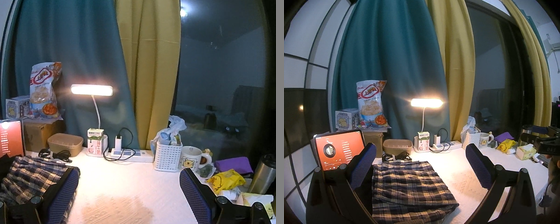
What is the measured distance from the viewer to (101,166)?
530 millimetres

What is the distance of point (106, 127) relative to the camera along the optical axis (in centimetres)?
63.2

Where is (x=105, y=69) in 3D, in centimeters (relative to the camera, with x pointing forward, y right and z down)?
(54.0, -12.5, -16.7)

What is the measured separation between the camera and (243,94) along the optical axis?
756 mm

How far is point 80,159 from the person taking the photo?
1.815ft

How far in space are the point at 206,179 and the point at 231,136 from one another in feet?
1.55

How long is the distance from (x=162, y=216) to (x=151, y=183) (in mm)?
148

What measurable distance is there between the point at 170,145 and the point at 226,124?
0.51 m

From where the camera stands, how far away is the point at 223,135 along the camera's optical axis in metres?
0.78

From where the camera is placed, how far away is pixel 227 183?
0.37 metres

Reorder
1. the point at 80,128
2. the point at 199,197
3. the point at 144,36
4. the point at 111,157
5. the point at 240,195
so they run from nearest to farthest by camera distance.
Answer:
1. the point at 199,197
2. the point at 240,195
3. the point at 144,36
4. the point at 111,157
5. the point at 80,128

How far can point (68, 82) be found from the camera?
23.14 inches

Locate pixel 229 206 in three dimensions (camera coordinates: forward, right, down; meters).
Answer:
(0.058, 0.055, 0.052)

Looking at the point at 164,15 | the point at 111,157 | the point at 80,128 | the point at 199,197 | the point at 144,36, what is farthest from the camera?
the point at 80,128

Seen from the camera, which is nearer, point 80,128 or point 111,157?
point 111,157

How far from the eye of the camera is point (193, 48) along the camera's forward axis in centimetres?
69.0

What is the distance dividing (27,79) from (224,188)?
1.06 meters

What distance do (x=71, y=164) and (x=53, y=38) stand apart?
0.63 m

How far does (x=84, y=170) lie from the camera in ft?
1.59

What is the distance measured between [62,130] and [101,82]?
0.36 meters

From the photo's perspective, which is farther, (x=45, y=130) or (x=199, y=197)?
(x=45, y=130)

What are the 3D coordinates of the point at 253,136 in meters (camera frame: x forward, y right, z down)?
(0.777, 0.824, 0.136)

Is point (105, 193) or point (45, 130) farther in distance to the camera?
point (45, 130)
